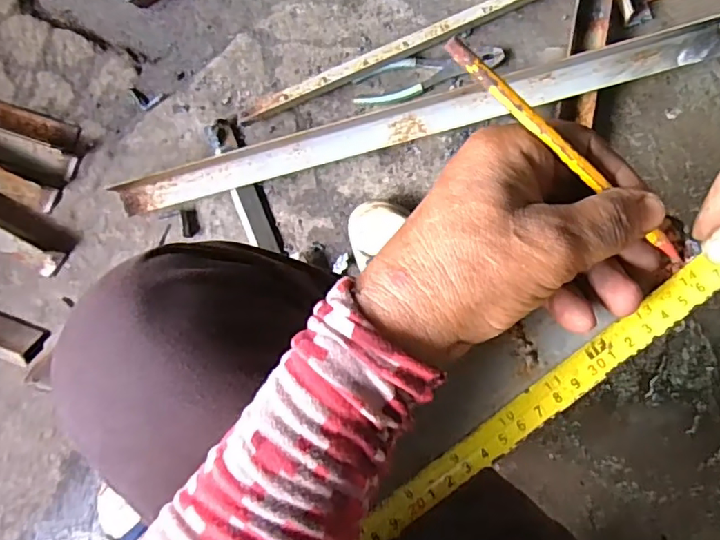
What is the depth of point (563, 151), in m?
0.230
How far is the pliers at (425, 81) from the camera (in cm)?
72.3
